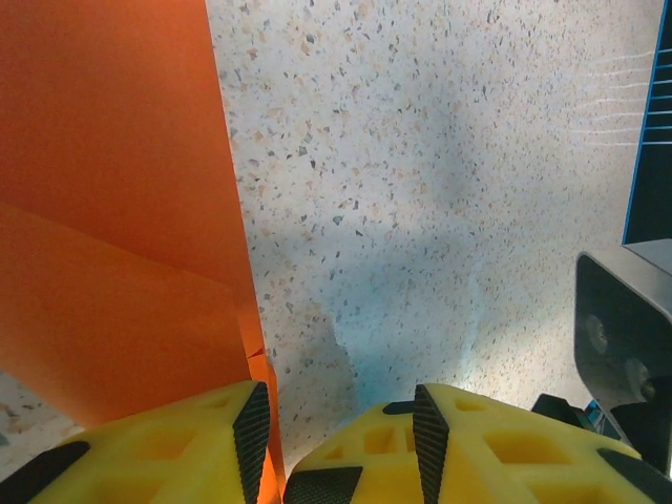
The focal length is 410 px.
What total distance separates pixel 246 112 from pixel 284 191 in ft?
0.079

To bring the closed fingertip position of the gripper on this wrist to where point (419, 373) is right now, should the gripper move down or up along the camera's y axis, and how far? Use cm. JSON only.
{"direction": "down", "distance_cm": 2.3}

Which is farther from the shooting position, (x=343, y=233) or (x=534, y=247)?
(x=534, y=247)

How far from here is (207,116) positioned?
0.097m

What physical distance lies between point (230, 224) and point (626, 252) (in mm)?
101

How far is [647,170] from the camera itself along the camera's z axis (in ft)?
1.724

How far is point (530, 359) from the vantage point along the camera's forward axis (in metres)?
0.304

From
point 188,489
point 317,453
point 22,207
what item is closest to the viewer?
point 188,489

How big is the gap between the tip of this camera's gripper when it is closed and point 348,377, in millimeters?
62

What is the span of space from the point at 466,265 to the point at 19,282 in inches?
7.15

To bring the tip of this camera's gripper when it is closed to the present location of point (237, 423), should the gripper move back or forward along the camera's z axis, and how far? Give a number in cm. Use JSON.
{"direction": "back", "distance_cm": 2.3}

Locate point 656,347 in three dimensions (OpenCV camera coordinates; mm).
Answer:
(71, 21, 90)

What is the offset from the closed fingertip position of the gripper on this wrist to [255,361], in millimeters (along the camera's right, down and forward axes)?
(-25, -2, 27)

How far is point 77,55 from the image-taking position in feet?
0.254

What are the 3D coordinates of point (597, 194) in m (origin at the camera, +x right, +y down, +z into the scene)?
(0.242, -0.052, 0.373)

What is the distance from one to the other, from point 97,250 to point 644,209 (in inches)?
25.15

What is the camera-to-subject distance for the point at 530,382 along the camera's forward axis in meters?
0.313

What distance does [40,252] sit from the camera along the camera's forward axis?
0.076m

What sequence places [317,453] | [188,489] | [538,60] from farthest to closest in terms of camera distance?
[538,60] > [317,453] > [188,489]

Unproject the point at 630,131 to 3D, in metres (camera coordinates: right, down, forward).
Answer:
(0.313, -0.127, 0.430)

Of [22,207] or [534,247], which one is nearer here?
[22,207]

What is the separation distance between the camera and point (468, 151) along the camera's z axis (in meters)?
0.191

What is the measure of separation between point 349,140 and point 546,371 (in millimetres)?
301

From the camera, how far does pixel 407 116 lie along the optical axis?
0.154 meters

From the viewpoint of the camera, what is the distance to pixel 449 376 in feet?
0.700

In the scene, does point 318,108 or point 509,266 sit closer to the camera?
point 318,108

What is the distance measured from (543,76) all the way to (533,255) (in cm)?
11.3
